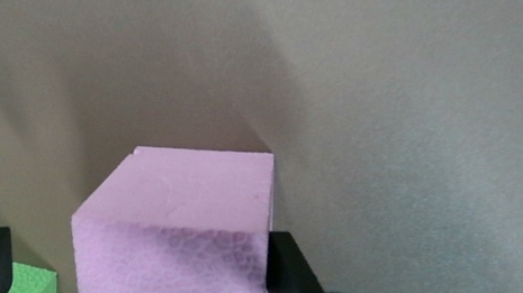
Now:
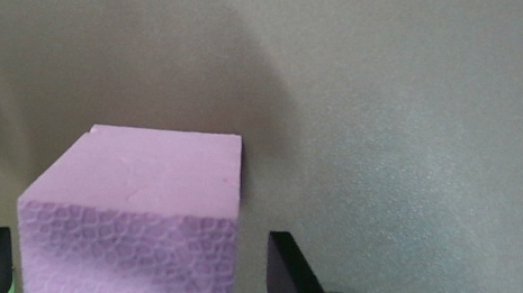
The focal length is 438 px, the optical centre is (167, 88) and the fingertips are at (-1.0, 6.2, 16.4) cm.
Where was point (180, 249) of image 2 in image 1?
[216, 261]
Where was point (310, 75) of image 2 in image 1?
[330, 82]
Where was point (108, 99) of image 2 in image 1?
[148, 122]
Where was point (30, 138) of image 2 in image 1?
[81, 158]
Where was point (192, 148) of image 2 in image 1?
[227, 167]
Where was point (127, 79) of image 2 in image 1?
[166, 103]
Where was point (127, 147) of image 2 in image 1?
[167, 167]
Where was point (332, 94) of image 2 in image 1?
[351, 98]
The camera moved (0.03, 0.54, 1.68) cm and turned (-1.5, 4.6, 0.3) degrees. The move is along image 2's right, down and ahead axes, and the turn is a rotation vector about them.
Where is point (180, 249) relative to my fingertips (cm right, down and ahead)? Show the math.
Match in image 1: (216, 261)
Lens distortion: small
Without the rotation = (216, 261) rotated by (1.5, -4.6, -0.3) degrees = (181, 247)
Shift in y = 247 - 249 = -2 px, too small to triangulate
Estimated depth ≈ 11.3 cm
Right of the camera = (x - centre x) × depth / focal length = (180 - 167) × 11.3 / 438 = 0.3 cm
Down from the camera = (y - centre y) × depth / focal length = (249 - 88) × 11.3 / 438 = 4.2 cm
Offset = (right, down, depth) - fingertips = (0.3, 4.2, 11.3) - (-1.0, 6.2, 16.4) = (1.3, -2.0, -5.1) cm
If I closed now, would that point be between the fingertips? no
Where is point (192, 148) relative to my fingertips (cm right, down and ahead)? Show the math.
Match in image 1: (227, 167)
Lens distortion: small
Without the rotation = (227, 167) rotated by (1.5, -4.6, -0.3) degrees = (192, 154)
Shift in y = 154 - 148 = 6 px, too small to triangulate
Estimated depth ≈ 15.6 cm
Right of the camera = (x - centre x) × depth / focal length = (192 - 167) × 15.6 / 438 = 0.9 cm
Down from the camera = (y - centre y) × depth / focal length = (148 - 88) × 15.6 / 438 = 2.1 cm
Offset = (right, down, depth) - fingertips = (0.9, 2.1, 15.6) - (-1.0, 6.2, 16.4) = (1.9, -4.1, -0.8) cm
If I closed now, would that point be between the fingertips? no
